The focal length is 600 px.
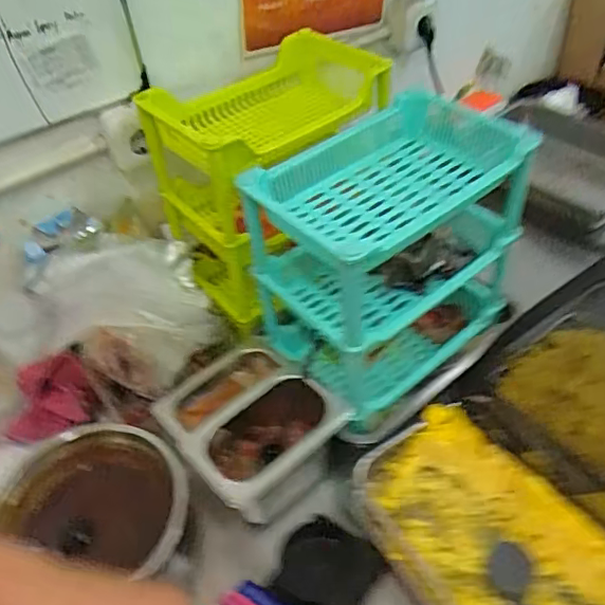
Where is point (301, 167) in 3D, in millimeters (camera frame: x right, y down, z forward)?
(-1, -169, 758)

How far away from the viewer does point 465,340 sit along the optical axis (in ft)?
2.843

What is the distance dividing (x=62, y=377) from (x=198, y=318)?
0.209 meters

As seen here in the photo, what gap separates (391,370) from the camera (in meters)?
0.887

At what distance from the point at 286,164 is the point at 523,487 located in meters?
0.477

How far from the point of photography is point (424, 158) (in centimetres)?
76.8

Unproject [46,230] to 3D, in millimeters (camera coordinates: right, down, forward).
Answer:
(-367, -104, 864)

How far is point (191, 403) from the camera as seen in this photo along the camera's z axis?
790 mm

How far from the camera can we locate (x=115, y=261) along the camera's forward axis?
82.2 cm

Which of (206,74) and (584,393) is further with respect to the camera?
(206,74)

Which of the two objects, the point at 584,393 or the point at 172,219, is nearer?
the point at 584,393

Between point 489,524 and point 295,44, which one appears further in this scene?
point 295,44

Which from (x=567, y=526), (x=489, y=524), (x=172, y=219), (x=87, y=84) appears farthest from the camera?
(x=172, y=219)

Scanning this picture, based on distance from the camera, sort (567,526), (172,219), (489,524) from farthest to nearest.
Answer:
(172,219) → (489,524) → (567,526)

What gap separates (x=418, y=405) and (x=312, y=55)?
0.524m

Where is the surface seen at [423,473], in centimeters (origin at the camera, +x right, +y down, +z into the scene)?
(15.2, 21.4, 75.6)

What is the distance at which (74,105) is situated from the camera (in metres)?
0.814

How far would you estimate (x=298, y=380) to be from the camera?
730mm

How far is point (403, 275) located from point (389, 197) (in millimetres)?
117

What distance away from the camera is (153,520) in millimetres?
745

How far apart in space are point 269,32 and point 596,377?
2.180 feet

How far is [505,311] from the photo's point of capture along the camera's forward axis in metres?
0.853

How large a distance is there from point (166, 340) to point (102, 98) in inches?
13.41
